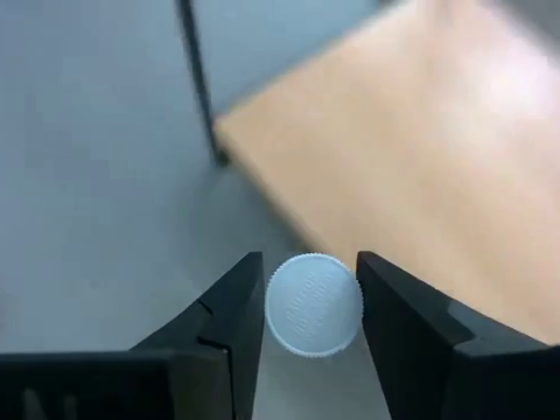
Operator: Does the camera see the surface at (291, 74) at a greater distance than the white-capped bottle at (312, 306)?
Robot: Yes.
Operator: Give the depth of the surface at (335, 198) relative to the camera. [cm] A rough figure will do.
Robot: 19cm.
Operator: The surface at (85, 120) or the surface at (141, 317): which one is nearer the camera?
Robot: The surface at (141, 317).
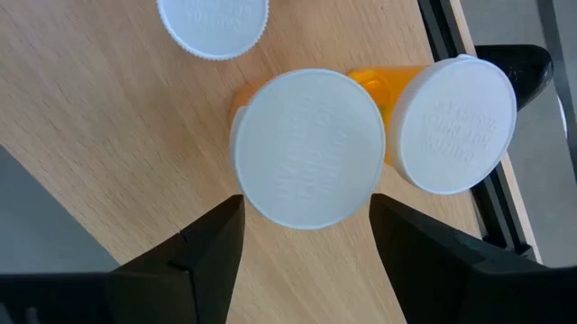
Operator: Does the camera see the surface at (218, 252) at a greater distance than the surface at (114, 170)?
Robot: No.
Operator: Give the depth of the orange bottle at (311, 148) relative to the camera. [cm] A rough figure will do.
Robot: 8cm.
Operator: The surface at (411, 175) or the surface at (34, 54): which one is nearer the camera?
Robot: The surface at (411, 175).
